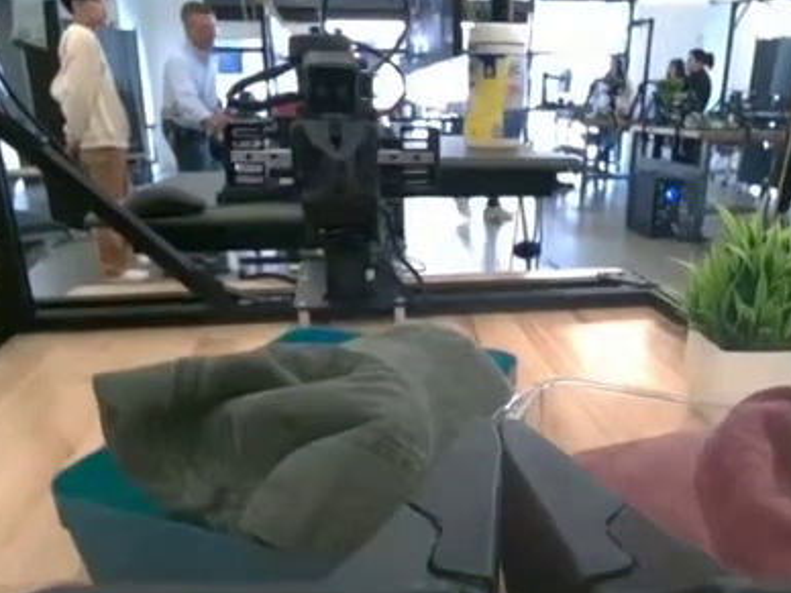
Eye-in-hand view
### Homework: in the wrist camera image, how far above or below the gripper axis is the blue bin at <141, 547>?
down: 0.132 meters

### What forward advance puts the fingertips level with the small potted plant at <761, 304>?
about 0.357 meters

### sideways move needed to align with the small potted plant at <761, 304>?
right: 0.222 meters

### Distance the end effector must still advance to draw even with the blue bin at <141, 547>?
about 0.141 meters

### Could you work out how far sideways the hand must move to line up with the blue bin at <141, 547>?
left: 0.140 meters

